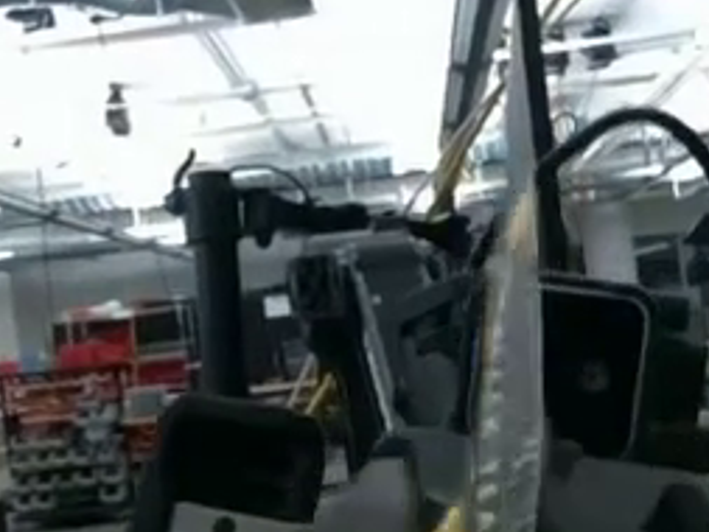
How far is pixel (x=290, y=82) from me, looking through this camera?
It's 4910 mm away.
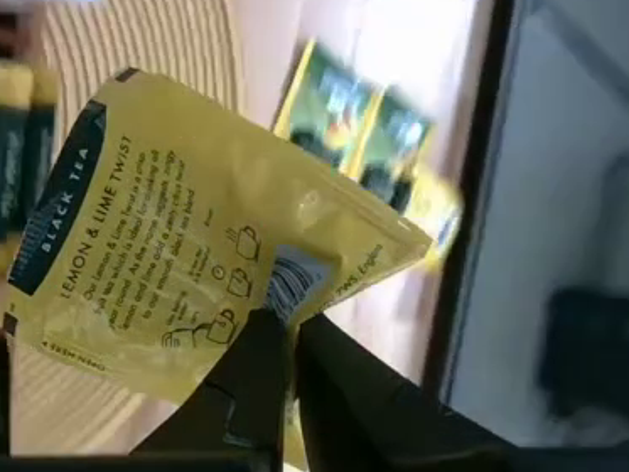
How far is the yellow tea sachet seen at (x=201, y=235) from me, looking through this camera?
It's 110 mm away.
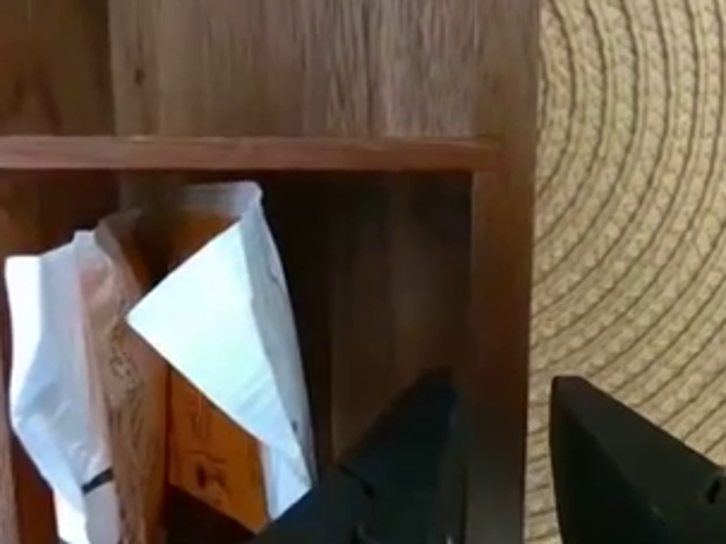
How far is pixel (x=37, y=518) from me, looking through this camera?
It's 105 mm away.
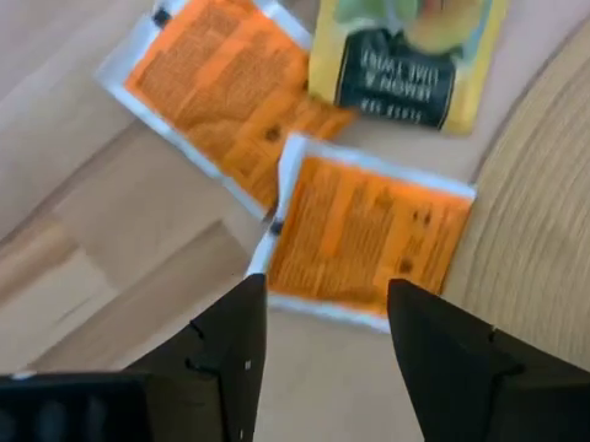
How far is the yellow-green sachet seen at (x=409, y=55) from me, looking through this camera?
It's 143 mm away.
